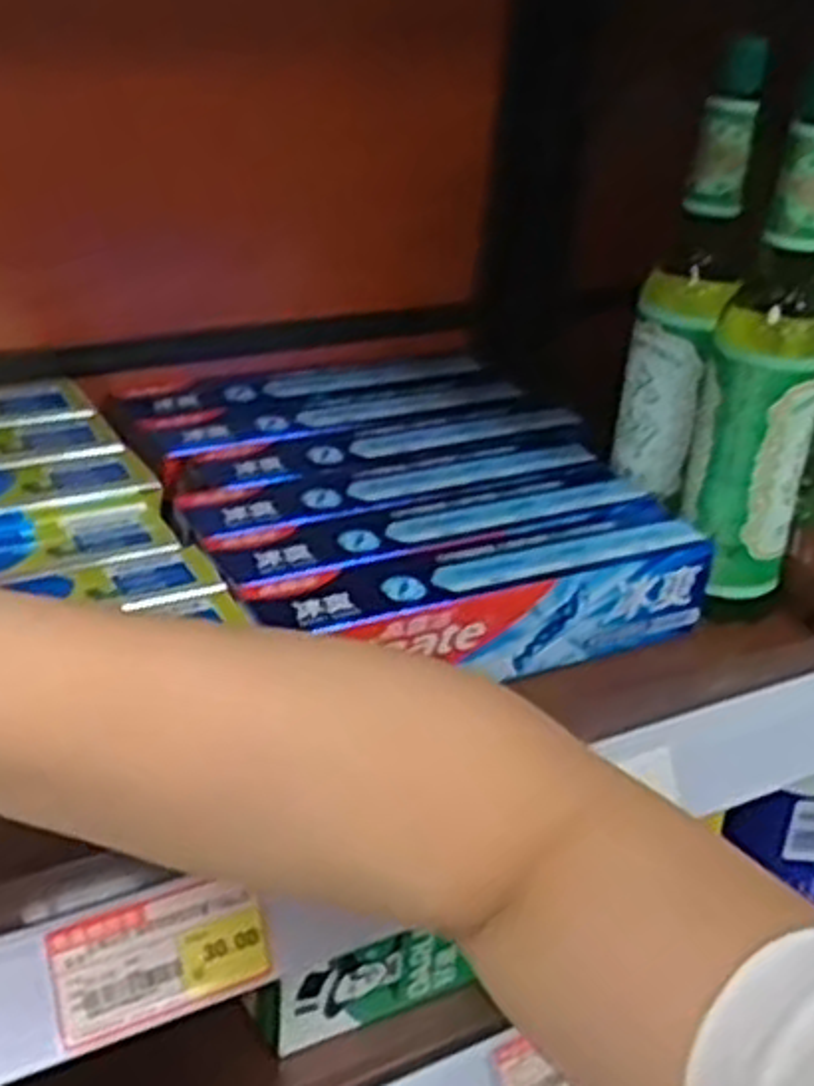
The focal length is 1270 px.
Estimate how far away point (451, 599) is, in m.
0.505
